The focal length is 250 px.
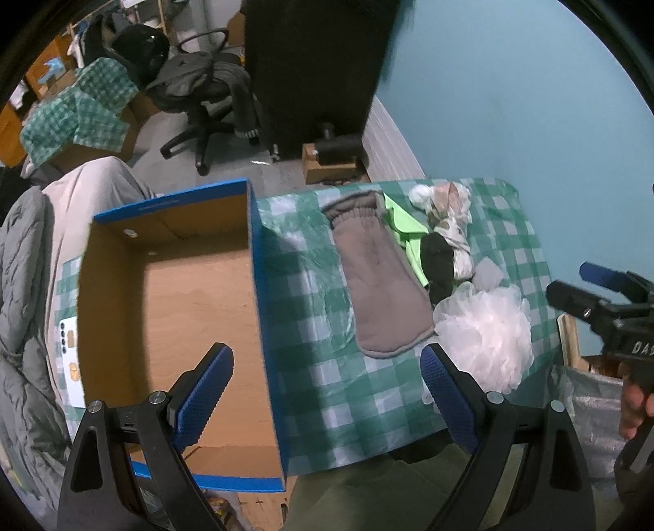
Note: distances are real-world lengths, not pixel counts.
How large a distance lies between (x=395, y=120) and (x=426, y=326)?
860mm

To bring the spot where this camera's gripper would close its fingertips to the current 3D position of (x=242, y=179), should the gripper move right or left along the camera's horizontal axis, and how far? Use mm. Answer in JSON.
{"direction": "left", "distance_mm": 86}

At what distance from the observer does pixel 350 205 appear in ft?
0.974

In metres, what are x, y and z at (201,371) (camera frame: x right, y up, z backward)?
(-0.047, -0.037, -0.082)

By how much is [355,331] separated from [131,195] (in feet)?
3.779

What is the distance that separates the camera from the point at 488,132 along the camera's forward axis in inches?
17.15

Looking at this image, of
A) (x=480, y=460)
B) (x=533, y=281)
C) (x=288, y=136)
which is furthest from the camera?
(x=288, y=136)

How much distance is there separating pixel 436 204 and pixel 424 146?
53.5 cm

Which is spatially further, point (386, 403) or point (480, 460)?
point (386, 403)

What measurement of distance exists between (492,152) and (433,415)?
57.6cm

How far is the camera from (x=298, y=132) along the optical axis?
105.5 centimetres

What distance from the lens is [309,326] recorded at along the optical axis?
316mm

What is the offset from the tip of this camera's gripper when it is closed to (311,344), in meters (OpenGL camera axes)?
(-0.018, -0.053, -0.179)

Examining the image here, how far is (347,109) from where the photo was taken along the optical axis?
0.959m

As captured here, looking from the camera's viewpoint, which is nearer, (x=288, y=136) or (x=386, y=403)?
(x=386, y=403)

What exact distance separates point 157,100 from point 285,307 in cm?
110.3

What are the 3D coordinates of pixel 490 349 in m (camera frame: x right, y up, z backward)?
(0.172, -0.077, -0.213)

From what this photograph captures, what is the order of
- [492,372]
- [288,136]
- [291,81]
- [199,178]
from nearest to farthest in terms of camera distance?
[492,372]
[291,81]
[288,136]
[199,178]

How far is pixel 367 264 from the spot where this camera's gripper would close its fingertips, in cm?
17.4

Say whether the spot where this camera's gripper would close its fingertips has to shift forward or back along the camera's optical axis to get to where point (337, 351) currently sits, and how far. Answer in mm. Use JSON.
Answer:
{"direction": "forward", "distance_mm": 179}

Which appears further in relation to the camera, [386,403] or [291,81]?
[291,81]

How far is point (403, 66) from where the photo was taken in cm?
62.3

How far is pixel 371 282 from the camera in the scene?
11.44 inches

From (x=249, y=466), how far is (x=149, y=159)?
5.678 ft

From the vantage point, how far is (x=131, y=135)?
46.12 inches

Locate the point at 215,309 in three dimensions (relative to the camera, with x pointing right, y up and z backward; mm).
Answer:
(-146, -45, -308)

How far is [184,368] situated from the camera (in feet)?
0.920
